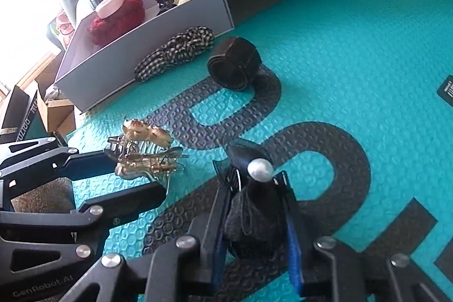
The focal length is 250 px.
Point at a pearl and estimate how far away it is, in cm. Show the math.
Location: (260, 169)
Edges: (255, 159), (266, 182)
Size in the image = sqrt((266 - 255)**2 + (182 - 159)**2) = 25 px
True size ~ 1.1 cm
Depth = focal length * true size / size in the image = 250 * 1.1 / 25 = 11.0 cm
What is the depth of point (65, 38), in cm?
104.8
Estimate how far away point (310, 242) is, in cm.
7.7
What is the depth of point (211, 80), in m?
0.234
